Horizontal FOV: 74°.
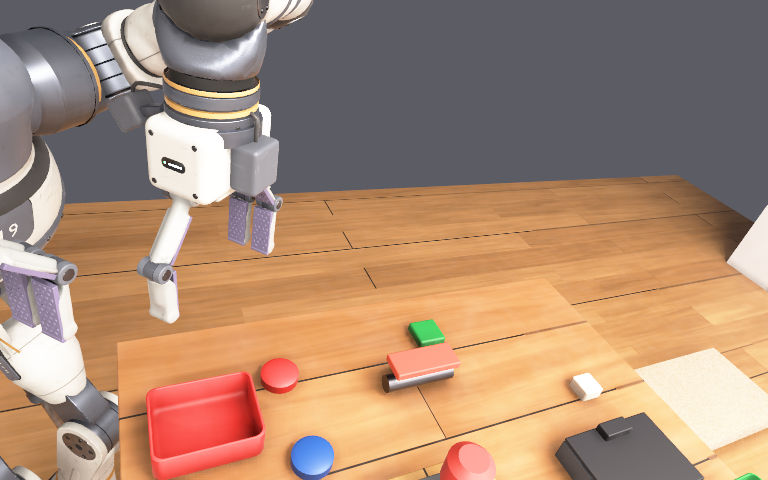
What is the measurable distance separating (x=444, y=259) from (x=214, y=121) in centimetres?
195.7

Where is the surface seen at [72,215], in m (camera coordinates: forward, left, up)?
(2.012, 1.221, 0.096)

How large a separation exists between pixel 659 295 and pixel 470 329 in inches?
77.43

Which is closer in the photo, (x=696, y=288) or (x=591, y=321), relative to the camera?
(x=591, y=321)

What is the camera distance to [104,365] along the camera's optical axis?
148.5cm

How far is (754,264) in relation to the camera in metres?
2.603

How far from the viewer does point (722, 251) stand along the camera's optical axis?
2.825 metres

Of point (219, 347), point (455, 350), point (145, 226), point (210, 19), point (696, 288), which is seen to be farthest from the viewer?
point (696, 288)

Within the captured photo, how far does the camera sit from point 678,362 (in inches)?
73.23

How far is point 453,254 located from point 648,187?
1836 millimetres

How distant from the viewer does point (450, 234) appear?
243.0 cm

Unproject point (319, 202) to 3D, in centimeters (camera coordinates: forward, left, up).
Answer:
(244.0, 30.7, 17.8)

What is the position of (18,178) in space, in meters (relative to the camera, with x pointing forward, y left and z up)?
(0.591, 0.421, 0.071)

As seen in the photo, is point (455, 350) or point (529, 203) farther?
point (529, 203)

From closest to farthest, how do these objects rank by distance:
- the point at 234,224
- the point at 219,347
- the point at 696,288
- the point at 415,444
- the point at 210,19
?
1. the point at 210,19
2. the point at 234,224
3. the point at 415,444
4. the point at 219,347
5. the point at 696,288

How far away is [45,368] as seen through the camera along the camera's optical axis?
814mm

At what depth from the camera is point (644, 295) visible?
7.614ft

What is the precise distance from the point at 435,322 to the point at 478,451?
0.297 m

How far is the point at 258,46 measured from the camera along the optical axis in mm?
327

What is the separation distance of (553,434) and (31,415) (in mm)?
1335

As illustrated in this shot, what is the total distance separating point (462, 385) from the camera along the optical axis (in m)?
0.653

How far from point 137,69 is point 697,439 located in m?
0.851

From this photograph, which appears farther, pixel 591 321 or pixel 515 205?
pixel 515 205
